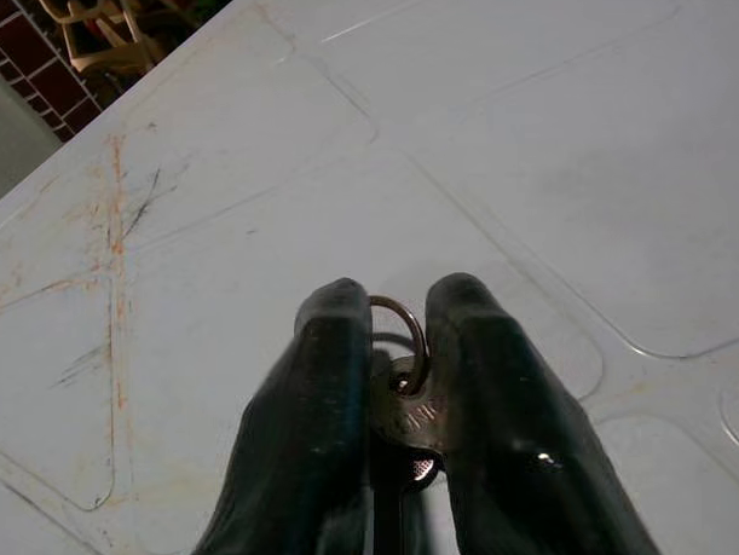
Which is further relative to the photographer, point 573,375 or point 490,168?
point 490,168

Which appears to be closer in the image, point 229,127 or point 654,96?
point 654,96

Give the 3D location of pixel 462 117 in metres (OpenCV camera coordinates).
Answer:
(0.033, -0.058, 0.176)

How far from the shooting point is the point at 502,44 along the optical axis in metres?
0.20

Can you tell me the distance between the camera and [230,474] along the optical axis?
6.5cm

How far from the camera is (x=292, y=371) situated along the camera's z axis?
0.235ft

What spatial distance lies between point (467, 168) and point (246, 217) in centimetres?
8.0

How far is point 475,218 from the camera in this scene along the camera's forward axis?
14.0 cm

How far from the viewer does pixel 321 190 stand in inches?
6.84

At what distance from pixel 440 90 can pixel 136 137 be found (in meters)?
0.17

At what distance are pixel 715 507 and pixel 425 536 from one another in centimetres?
4.8

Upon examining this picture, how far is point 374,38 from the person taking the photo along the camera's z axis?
0.25 meters

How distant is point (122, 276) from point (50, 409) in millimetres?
52

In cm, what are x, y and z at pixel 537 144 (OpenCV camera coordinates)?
(5.3, -4.2, 15.3)

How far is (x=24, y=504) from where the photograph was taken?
12.5 centimetres

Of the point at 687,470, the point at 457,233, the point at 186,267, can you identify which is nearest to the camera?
the point at 687,470

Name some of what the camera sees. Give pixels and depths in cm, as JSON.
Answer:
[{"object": "key", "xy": [409, 415], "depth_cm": 10.1}]

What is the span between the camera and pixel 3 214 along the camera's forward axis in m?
0.25
